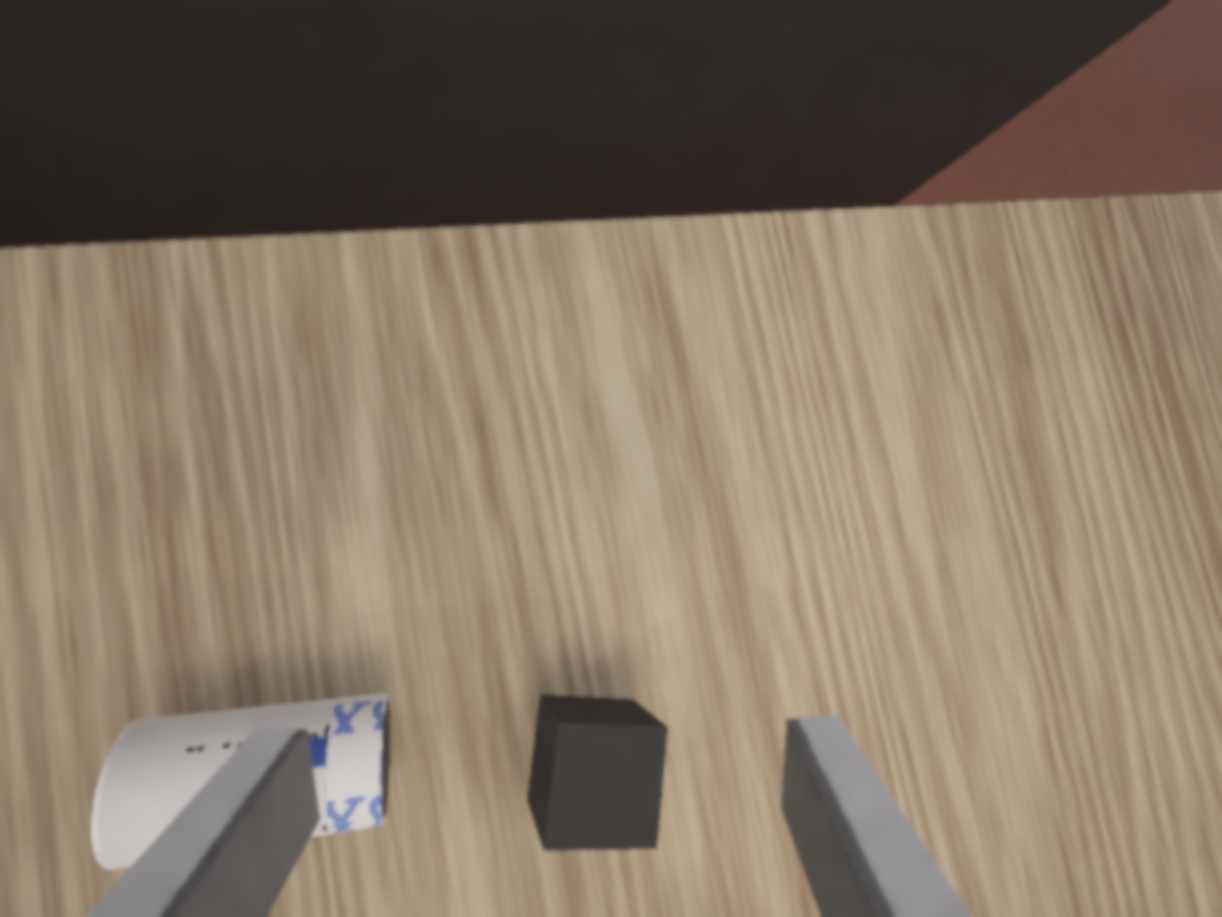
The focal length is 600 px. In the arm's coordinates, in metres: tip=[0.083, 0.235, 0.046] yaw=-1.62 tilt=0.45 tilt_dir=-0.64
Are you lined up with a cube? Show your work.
Cube: at (596, 774)
Going straight down, the gripper lands at: (498, 663)
Offset right in the image ≈ 0.024 m
Offset up in the image ≈ -0.026 m
Image right, in the arm's axes = (cos(yaw), sin(yaw)) = (cos(-1.62), sin(-1.62)) = (-0.049, -0.999)
Image up, in the arm's axes = (-sin(yaw), cos(yaw)) = (0.999, -0.049)
Move = offset right * image right + offset up * image up = 0.024 * (-0.049, -0.999) + (-0.026) * (0.999, -0.049) = (-0.027, -0.023) m
New position = tip + move = (0.083, 0.235) + (-0.027, -0.023) = (0.056, 0.212) m
Distance to move = sqrt((-0.027)^2 + (-0.023)^2) = 0.035 m
Lined up (within 0.02 m)? 0.035 >= 0.02, so no
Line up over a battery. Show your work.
Battery: at (201, 742)
Going straight down, the gripper lands at: (498, 663)
Offset right in the image ≈ -0.074 m
Offset up in the image ≈ -0.009 m
Image right, in the arm's axes = (cos(yaw), sin(yaw)) = (cos(-1.62), sin(-1.62)) = (-0.049, -0.999)
Image up, in the arm's axes = (-sin(yaw), cos(yaw)) = (0.999, -0.049)
Move = offset right * image right + offset up * image up = -0.074 * (-0.049, -0.999) + (-0.009) * (0.999, -0.049) = (-0.005, 0.074) m
New position = tip + move = (0.083, 0.235) + (-0.005, 0.074) = (0.078, 0.309) m
Distance to move = sqrt((-0.005)^2 + 0.074^2) = 0.074 m
Already lined up (within 0.02 m)? 0.074 >= 0.02, so no
